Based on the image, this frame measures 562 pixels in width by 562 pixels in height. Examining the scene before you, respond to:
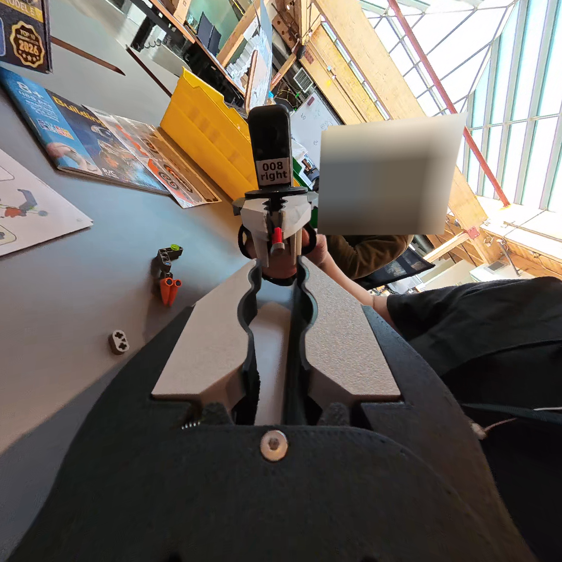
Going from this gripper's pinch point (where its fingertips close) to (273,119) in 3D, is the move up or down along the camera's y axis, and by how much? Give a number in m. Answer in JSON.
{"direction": "up", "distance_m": 0.155}

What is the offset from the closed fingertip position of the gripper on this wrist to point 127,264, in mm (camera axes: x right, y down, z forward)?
(-129, 0, 47)

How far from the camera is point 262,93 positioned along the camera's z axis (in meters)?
1.21

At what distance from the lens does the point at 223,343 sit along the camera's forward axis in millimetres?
79

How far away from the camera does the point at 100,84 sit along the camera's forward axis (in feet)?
1.19

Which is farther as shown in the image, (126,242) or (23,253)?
(126,242)

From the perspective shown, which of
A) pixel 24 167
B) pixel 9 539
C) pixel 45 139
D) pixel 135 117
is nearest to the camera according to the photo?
pixel 9 539

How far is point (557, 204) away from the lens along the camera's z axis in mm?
4942

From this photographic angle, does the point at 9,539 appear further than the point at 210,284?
No

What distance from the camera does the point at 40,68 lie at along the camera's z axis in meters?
0.23

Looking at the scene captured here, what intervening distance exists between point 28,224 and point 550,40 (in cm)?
752.7

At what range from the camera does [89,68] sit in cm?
36.9

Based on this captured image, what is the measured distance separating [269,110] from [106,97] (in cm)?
29.3

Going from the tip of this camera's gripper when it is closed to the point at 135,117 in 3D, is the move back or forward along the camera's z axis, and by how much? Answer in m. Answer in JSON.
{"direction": "forward", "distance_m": 0.231}

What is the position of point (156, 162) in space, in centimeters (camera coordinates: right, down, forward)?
(-17.8, -16.9, 33.7)

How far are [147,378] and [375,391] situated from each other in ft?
0.21

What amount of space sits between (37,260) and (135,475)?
6.75 inches

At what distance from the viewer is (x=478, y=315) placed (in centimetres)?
31.3

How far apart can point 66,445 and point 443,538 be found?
5.98 inches

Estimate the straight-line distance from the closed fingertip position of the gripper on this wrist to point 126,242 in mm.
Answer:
153

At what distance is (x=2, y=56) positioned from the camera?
199 millimetres

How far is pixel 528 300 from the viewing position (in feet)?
0.97

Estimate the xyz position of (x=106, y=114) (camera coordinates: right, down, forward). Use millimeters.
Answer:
(-235, -225, 319)

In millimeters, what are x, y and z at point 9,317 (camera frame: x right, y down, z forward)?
(-143, 19, 124)

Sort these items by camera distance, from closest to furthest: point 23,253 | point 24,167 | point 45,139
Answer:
point 23,253
point 24,167
point 45,139

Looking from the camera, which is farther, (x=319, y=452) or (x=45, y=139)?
(x=45, y=139)

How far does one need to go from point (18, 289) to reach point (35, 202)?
78 millimetres
